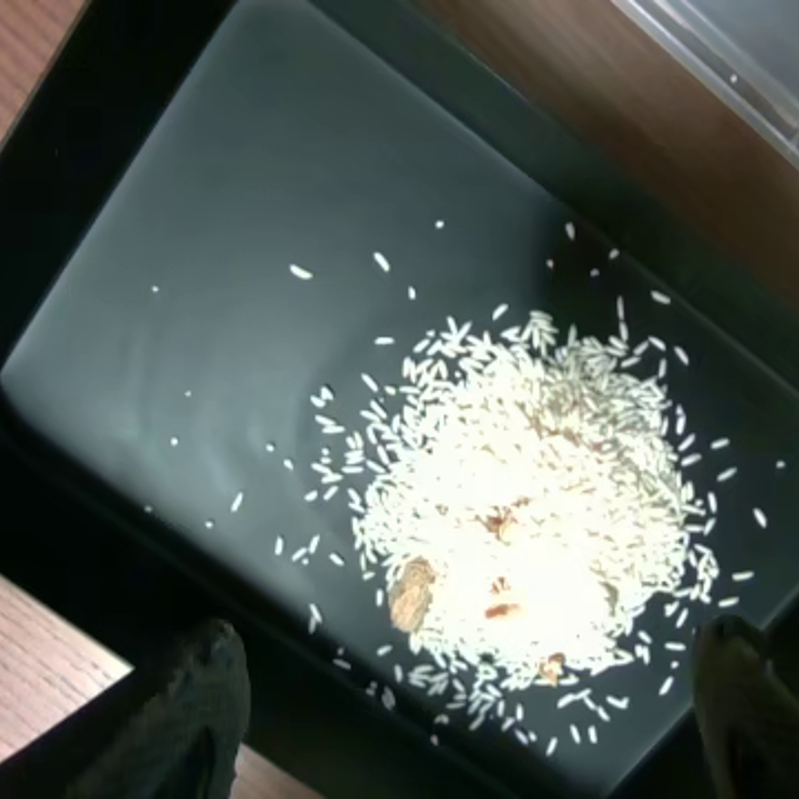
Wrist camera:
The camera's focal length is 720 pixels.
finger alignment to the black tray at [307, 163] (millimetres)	left: 45; up: 42
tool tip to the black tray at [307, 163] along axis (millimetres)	151
